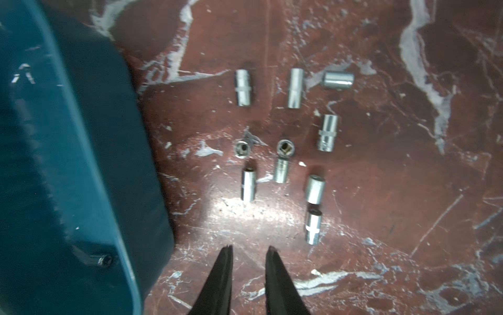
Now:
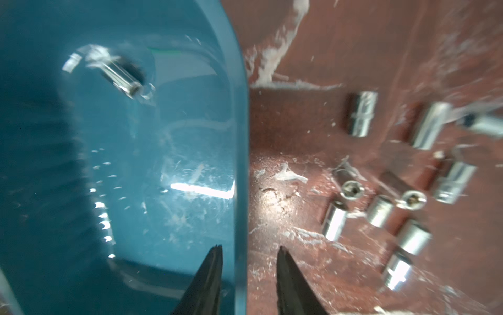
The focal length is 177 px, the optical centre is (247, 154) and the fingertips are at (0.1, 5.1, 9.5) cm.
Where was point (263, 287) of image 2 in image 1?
[211, 262]
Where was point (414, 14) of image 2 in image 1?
[263, 9]
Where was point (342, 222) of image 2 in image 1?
[251, 183]
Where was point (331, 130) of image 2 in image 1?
[229, 107]
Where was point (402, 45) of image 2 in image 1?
[262, 32]
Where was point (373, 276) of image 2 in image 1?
[300, 237]
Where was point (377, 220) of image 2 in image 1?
[280, 178]
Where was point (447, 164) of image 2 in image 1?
[321, 119]
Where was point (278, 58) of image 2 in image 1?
[179, 58]
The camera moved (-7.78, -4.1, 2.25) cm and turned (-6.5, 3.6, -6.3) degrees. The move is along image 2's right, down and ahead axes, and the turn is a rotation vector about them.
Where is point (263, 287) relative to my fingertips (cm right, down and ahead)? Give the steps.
In image 1: (211, 262)
Lens distortion: small
Without the rotation = (211, 262) rotated by (6.5, -3.6, 6.3) degrees = (192, 233)
Disparity in x = 192 − 263 = -71 px
Pixels from centre = 192 − 247 = -55 px
Depth = (focal length × move right − pixels from centre × move ahead) ÷ disparity = (177 × (-7.78) − (-55) × 2.25) ÷ (-71) = (-1377.06 − (-123.75)) ÷ (-71) = -1253.31 ÷ (-71) = 17.7 cm
Right of the camera ≈ 1.7 cm
Down from the camera ≈ 12.4 cm
From the fingertips = (right, down, depth) − fingertips = (1.7, 12.4, 17.7) − (0.1, 5.1, 9.5) = (1.6, 7.3, 8.2) cm
Between the fingers? no
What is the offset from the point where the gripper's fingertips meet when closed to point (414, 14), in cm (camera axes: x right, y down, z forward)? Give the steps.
In image 1: (263, 9)
Lens distortion: small
Without the rotation = (263, 9) rotated by (6.5, -3.6, 6.3) degrees = (272, -24)
Disparity in x = 272 − 414 = -142 px
Pixels from centre = 272 − 247 = 25 px
Depth = (focal length × move right − pixels from centre × move ahead) ÷ disparity = (177 × (-7.78) − 25 × 2.25) ÷ (-142) = (-1377.06 − 56.25) ÷ (-142) = -1433.31 ÷ (-142) = 10.1 cm
Right of the camera ≈ 9.6 cm
Down from the camera ≈ -7.5 cm
From the fingertips = (right, down, depth) − fingertips = (9.6, -7.5, 10.1) − (0.1, 5.1, 9.5) = (9.5, -12.6, 0.6) cm
Between the fingers? no
